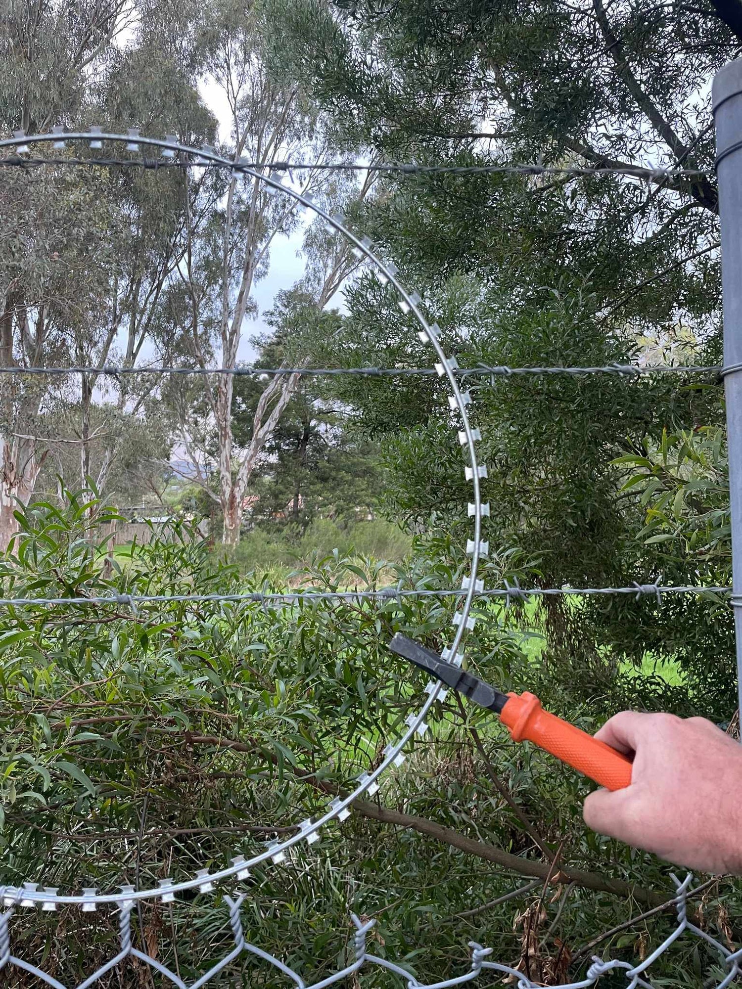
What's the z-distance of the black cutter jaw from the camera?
73.6 cm
